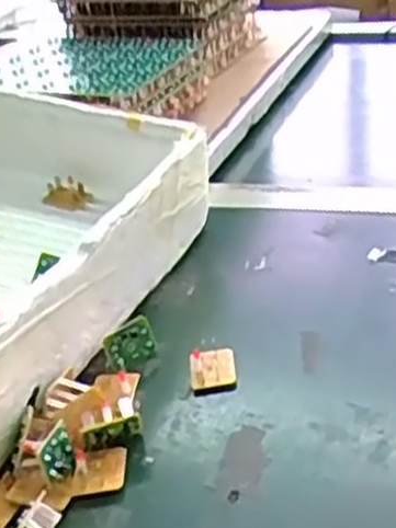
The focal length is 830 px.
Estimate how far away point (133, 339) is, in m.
0.479
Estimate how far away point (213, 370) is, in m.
0.465
